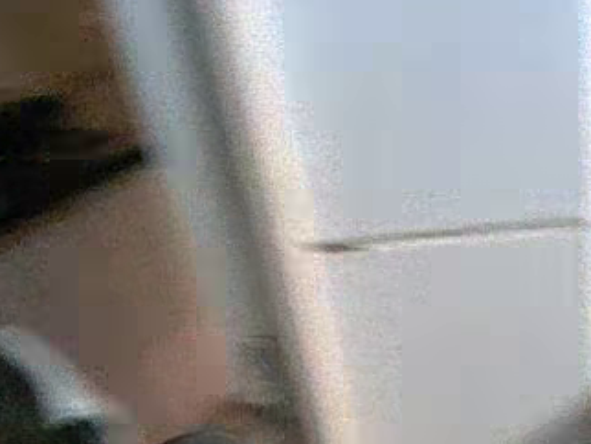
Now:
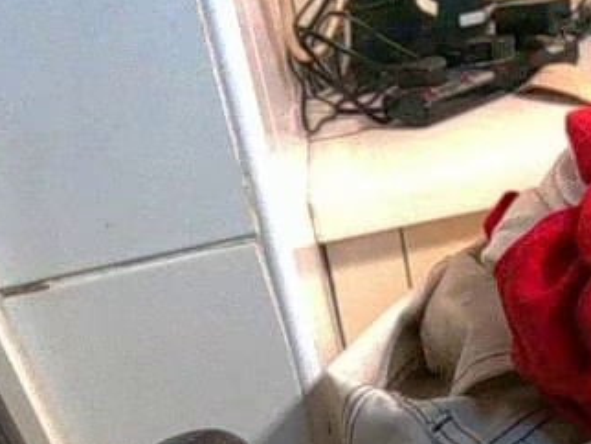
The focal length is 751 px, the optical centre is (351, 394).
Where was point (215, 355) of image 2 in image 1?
[512, 340]
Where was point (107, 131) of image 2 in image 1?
[456, 96]
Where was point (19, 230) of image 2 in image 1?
[347, 189]
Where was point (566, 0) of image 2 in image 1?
out of view
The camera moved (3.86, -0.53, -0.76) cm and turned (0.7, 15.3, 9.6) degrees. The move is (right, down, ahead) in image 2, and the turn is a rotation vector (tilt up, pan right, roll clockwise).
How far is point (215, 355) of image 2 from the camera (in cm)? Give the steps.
In image 1: (512, 340)
Lens distortion: small
With the camera's turn undone = (512, 340) rotated by (-0.7, -15.3, -9.6) degrees = (300, 341)
Shift in x = 300 - 215 = 85 px
Pixels from centre = 300 - 351 = -51 px
Depth = (focal length * move right - pixels from centre * move ahead) / shift = (751 * 3.86 - (-51) * (-0.76)) / 85 = (2898.86 - 38.76) / 85 = 2860.1 / 85 = 33.6 cm
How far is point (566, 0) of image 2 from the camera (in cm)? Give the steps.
In image 1: out of view, so can't triangulate
Estimated depth: about 76.0 cm
